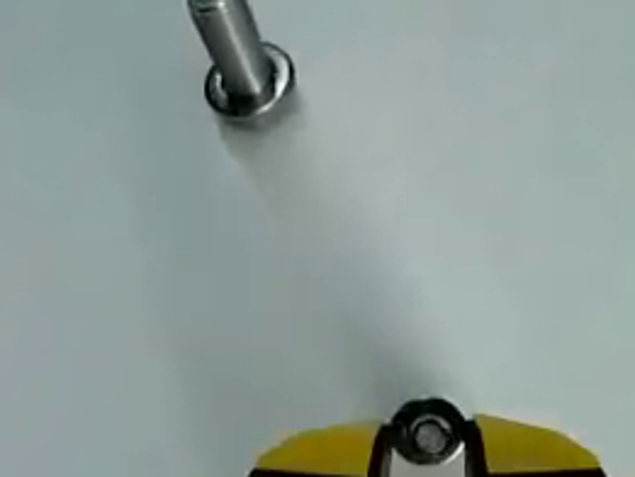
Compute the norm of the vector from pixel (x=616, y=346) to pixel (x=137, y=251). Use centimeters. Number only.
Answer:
18.4
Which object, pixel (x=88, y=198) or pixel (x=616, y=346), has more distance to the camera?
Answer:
pixel (x=88, y=198)
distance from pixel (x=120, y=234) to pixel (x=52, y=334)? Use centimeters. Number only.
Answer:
5.3
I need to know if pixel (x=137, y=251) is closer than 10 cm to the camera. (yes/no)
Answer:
no
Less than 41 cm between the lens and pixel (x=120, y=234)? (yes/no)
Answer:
yes
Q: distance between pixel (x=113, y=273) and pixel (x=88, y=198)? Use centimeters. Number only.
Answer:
3.8
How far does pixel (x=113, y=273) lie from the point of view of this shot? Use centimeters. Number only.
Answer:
19.7
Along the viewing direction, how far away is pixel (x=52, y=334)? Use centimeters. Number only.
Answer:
19.4
